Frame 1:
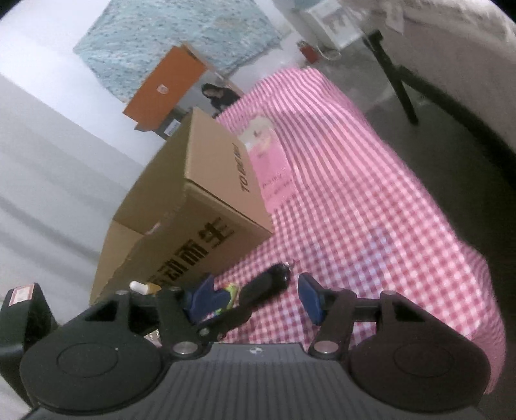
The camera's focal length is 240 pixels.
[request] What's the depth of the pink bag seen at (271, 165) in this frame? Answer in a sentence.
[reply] I'd say 321 millimetres.
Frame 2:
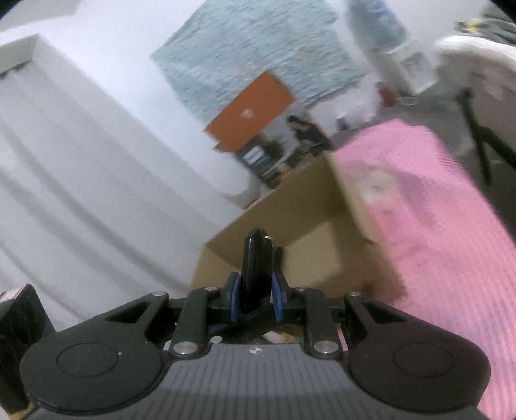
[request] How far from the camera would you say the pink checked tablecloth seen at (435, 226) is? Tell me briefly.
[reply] 248 millimetres from the camera.
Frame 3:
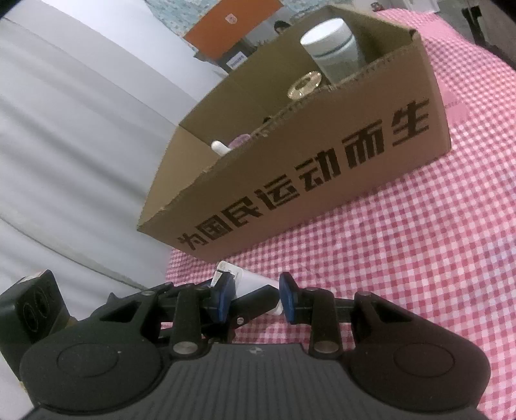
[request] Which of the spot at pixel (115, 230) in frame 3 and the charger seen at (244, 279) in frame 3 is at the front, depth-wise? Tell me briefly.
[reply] The charger seen at (244, 279) in frame 3, I think.
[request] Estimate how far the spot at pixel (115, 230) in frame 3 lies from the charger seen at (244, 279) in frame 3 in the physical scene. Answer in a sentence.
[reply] I'd say 1131 millimetres.
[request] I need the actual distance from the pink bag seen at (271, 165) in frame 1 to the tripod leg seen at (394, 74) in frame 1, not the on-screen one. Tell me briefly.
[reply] Approximately 572 millimetres.
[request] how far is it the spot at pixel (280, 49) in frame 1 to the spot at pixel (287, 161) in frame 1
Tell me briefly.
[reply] approx 1591 millimetres
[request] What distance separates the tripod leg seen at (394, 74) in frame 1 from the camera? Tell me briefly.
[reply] Depth: 536 millimetres.
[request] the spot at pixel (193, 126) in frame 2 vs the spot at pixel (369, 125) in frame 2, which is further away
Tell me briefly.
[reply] Farther: the spot at pixel (193, 126) in frame 2
